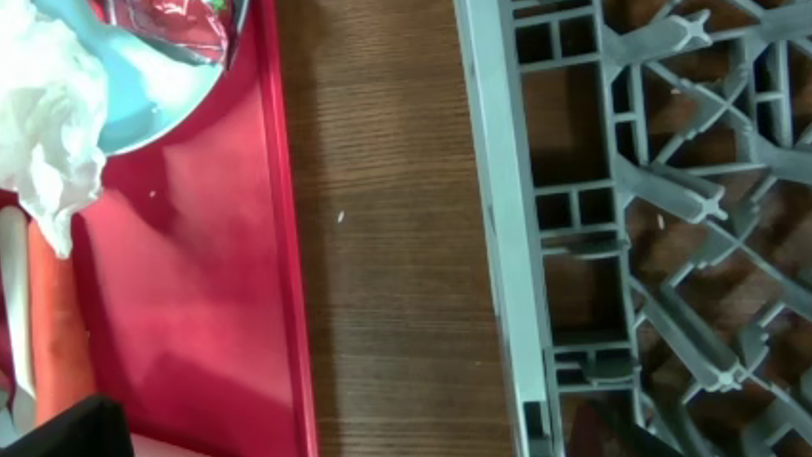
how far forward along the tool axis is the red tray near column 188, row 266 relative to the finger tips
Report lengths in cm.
Around 21.1 centimeters forward.
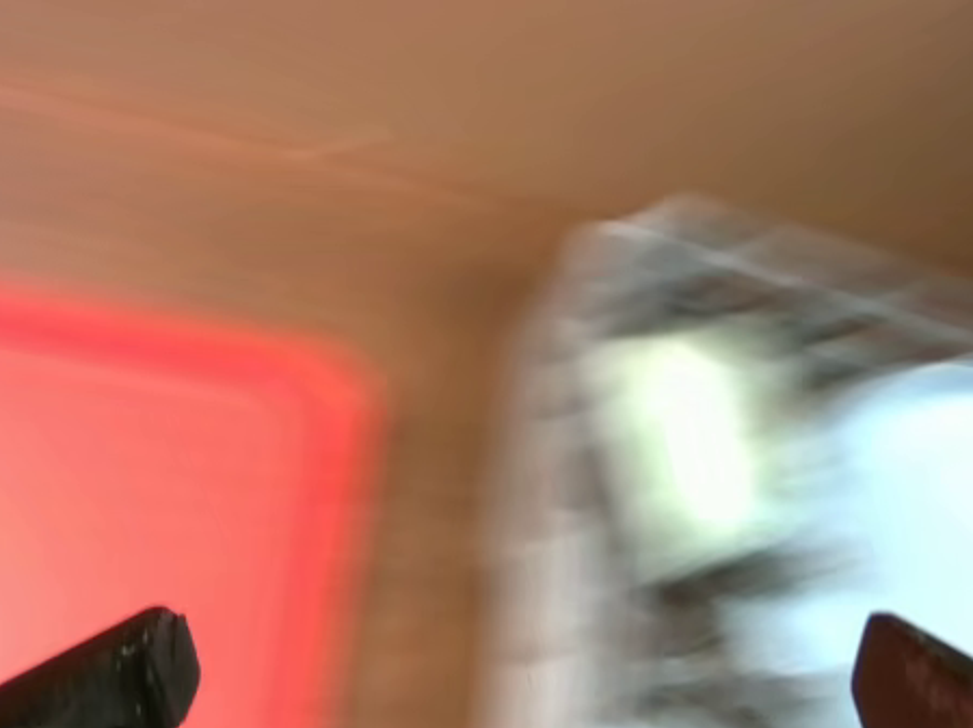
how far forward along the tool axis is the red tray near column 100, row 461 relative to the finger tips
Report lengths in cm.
Around 21.0 centimeters forward.
